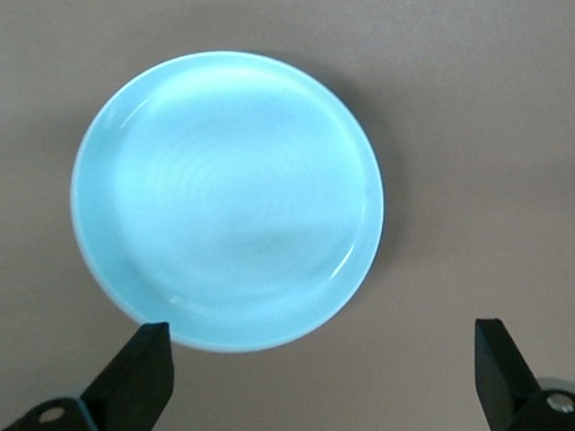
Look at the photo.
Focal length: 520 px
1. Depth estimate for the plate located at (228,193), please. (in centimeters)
I'd estimate 32.4 centimeters.
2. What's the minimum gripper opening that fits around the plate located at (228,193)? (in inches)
About 7.5 inches, judging by the image.
